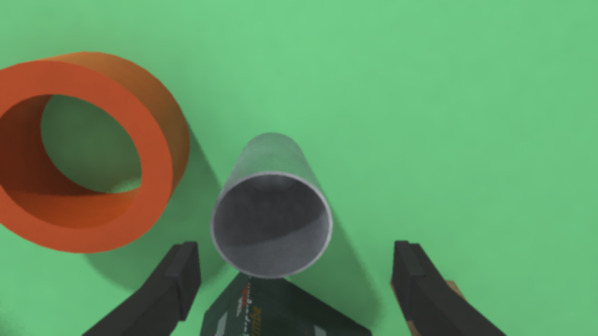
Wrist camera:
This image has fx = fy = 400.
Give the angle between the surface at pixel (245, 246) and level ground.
86°
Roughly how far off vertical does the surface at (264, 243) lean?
5°
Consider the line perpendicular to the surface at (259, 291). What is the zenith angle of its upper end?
90°
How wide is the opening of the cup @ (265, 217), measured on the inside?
54 mm
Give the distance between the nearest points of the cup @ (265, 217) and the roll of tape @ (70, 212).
29 mm
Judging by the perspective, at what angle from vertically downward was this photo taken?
22°
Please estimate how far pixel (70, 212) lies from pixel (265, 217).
116 mm
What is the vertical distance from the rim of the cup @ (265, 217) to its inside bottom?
84 mm
